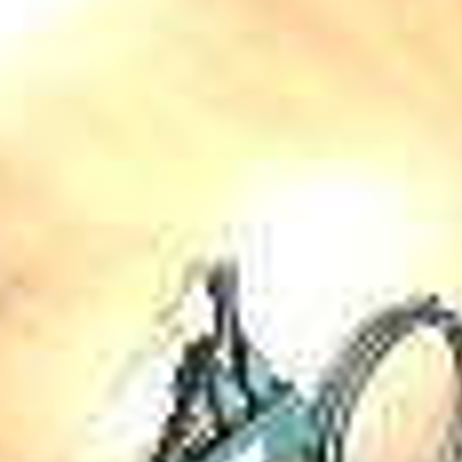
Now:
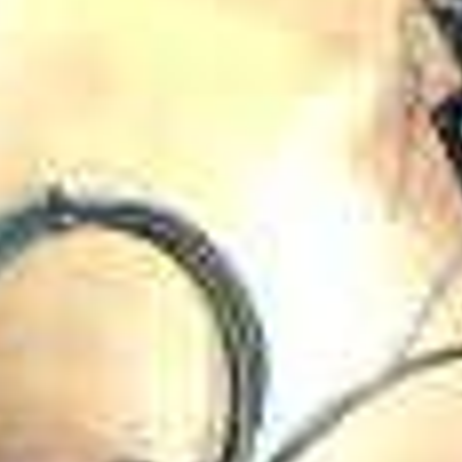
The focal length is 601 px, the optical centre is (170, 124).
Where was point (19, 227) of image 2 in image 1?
[412, 318]
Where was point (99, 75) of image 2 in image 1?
out of view
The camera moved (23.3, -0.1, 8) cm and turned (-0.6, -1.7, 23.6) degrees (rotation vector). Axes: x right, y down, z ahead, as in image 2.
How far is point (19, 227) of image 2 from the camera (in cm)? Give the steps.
In image 1: (412, 318)
Lens distortion: too large to triangulate
Depth by eye ≈ 22.4 cm
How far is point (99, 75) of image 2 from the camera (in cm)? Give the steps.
In image 1: out of view, so can't triangulate
Depth by eye ≈ 26.3 cm
